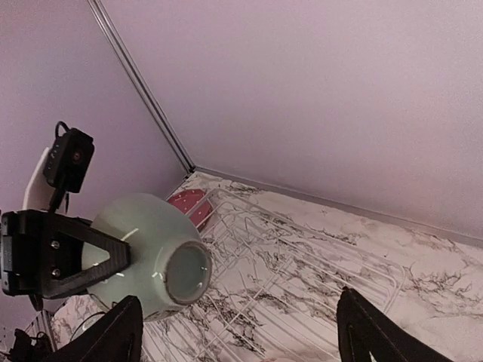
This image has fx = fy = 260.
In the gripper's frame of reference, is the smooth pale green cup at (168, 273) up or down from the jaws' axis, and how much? down by 2.0 inches
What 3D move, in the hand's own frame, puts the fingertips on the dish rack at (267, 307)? right by 2.2 inches / down by 11.7 inches / forward by 8.4 inches
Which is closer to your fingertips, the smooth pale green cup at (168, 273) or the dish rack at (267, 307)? smooth pale green cup
